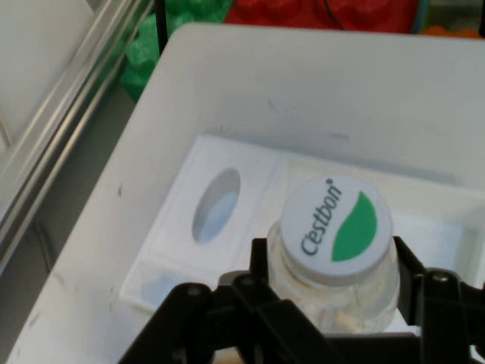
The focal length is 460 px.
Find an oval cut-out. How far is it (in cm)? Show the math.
Pixel: (217, 205)
Endpoints: (197, 242), (235, 169)
Span in the image = sqrt((235 - 197)^2 + (242 - 169)^2) = 82 px
Real span: about 8.8 cm
Depth = focal length * real span / span in the image = 460 * 8.8 / 82 = 49.4 cm
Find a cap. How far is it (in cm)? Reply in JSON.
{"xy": [337, 228], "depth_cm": 14.6}
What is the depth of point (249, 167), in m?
0.48
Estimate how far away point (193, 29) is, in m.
0.72
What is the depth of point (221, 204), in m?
0.55
